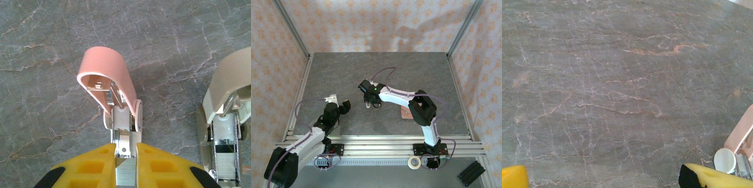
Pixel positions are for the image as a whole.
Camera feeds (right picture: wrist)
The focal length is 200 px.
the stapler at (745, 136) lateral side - right
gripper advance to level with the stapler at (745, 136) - 9 cm
